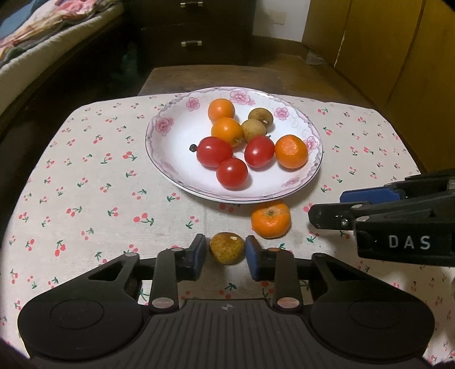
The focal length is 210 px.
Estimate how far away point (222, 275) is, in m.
0.159
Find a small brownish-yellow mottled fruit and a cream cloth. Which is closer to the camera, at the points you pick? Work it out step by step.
Small brownish-yellow mottled fruit: at (227, 248), depth ≈ 15.2 cm
Cream cloth: at (85, 176), depth ≈ 20.3 cm
Compare the depths: 15.2 < 20.3
Closer to the camera: small brownish-yellow mottled fruit
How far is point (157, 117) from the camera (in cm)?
21.8
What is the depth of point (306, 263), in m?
0.095
